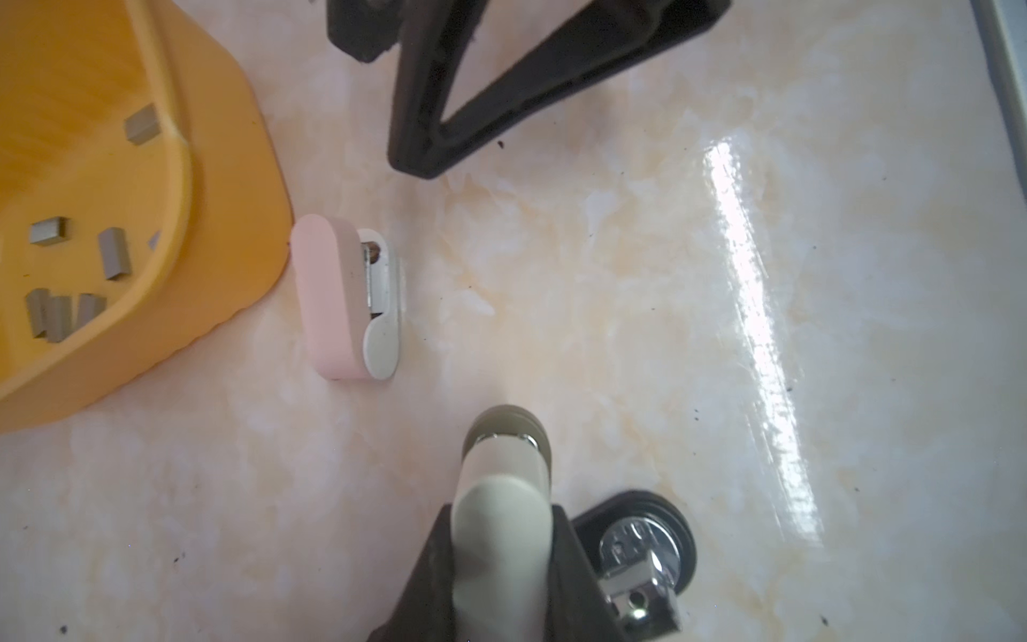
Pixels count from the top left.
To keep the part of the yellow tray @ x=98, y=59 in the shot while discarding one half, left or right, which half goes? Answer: right
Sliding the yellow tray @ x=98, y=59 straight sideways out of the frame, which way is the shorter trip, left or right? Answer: left
